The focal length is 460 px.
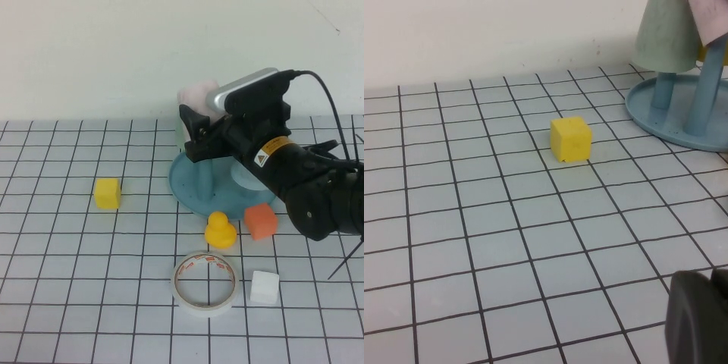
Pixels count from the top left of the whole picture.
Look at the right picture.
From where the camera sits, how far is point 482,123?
55.6 cm

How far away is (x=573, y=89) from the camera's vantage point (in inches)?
25.14

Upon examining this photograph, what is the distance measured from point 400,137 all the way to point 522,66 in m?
0.224

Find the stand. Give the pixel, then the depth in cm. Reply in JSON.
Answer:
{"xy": [681, 125], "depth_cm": 56.3}

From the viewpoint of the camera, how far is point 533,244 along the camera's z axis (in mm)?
396

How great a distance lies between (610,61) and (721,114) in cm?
19.6

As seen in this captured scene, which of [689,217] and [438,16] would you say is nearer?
[689,217]

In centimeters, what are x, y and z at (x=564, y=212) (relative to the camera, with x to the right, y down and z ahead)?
(1.7, 2.9, 43.1)

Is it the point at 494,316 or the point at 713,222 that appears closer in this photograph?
the point at 494,316

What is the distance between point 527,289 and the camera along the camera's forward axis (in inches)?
14.00

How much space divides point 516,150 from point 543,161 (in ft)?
0.115

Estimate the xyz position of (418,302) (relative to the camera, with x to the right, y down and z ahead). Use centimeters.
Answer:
(-9.5, 9.0, 34.2)

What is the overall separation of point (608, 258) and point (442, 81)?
0.374 meters

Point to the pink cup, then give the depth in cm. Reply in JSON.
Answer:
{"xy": [715, 18], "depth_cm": 43.7}

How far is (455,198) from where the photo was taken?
43.9cm

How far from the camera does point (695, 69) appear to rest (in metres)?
0.674

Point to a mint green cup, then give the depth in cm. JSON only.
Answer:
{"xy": [666, 34], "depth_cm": 52.9}

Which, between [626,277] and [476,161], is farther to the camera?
[476,161]

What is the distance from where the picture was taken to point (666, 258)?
15.36 inches

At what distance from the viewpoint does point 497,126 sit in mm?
551
